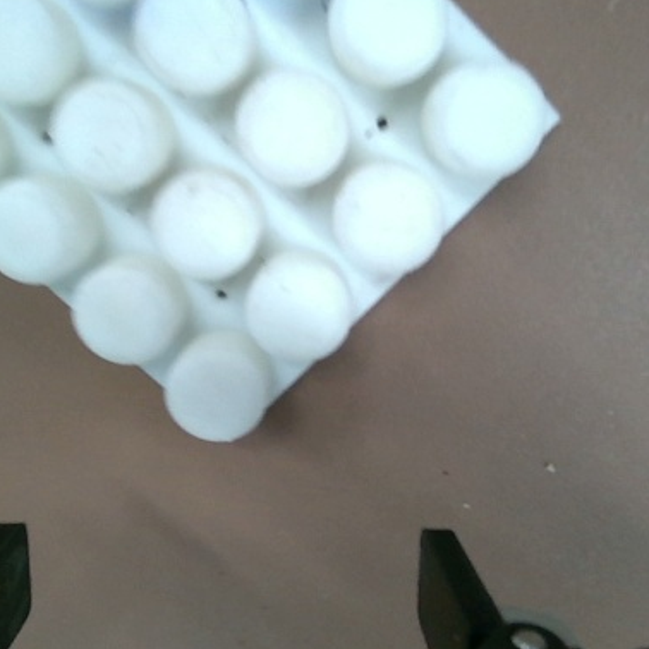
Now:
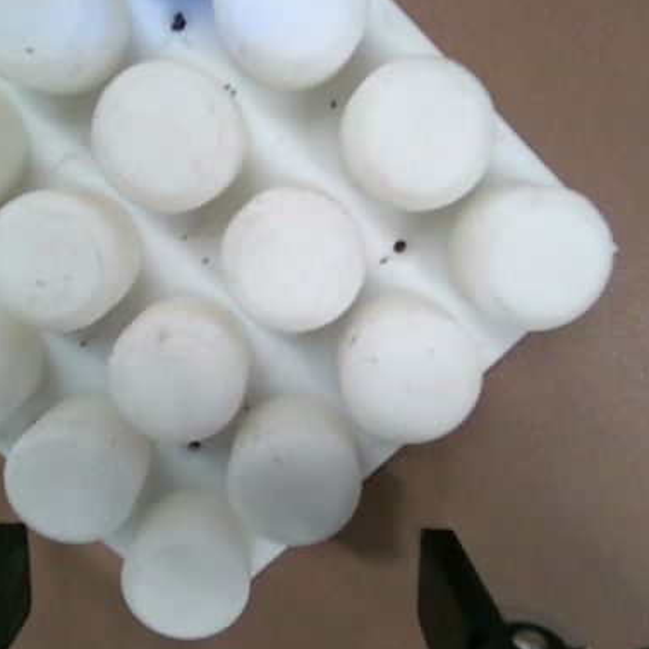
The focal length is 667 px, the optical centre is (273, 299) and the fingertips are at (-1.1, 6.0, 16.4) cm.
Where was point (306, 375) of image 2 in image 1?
[307, 230]
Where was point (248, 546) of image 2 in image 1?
[265, 370]
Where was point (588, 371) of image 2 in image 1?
[542, 226]
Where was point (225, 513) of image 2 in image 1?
[246, 343]
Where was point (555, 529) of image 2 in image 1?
[519, 362]
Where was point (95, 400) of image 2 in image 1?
[140, 255]
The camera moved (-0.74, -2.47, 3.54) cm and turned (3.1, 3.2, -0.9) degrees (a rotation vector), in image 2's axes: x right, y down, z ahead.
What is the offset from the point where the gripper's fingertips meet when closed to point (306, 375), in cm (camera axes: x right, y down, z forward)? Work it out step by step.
In image 1: (307, 230)
Lens distortion: small
With the camera's turn undone = (307, 230) rotated by (-3.1, -3.2, 0.9) degrees = (270, 267)
Shift in y = 267 - 375 = -108 px
Pixels from centre = 267 - 299 = -32 px
Depth = (focal length * move down - pixels from centre * move ahead) / shift = (667 * (-2.47) - (-32) * 3.54) / (-108) = (-1647.49 - (-113.28)) / (-108) = -1534.21 / (-108) = 14.2 cm
Right of the camera = (x - centre x) * depth / focal length = (306 - 273) * 14.2 / 667 = 0.7 cm
Down from the camera = (y - centre y) * depth / focal length = (375 - 299) * 14.2 / 667 = 1.6 cm
Offset = (right, down, depth) - fingertips = (0.7, 1.6, 14.2) - (-1.1, 6.0, 16.4) = (1.8, -4.4, -2.2) cm
Between the fingers? no
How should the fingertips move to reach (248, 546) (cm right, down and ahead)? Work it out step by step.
In image 1: (265, 370)
Lens distortion: small
With the camera's turn undone = (265, 370) rotated by (-3.1, -3.2, 0.9) degrees = (226, 407)
Shift in y = 407 - 546 = -139 px
Pixels from centre = 407 - 299 = 108 px
Depth = (focal length * move down - pixels from centre * move ahead) / shift = (667 * (-2.47) - 108 * 3.54) / (-139) = (-1647.49 - 382.32) / (-139) = -2029.81 / (-139) = 14.6 cm
Right of the camera = (x - centre x) * depth / focal length = (248 - 273) * 14.6 / 667 = -0.5 cm
Down from the camera = (y - centre y) * depth / focal length = (546 - 299) * 14.6 / 667 = 5.4 cm
Offset = (right, down, depth) - fingertips = (-0.5, 5.4, 14.6) - (-1.1, 6.0, 16.4) = (0.6, -0.6, -1.8) cm
Between the fingers? yes
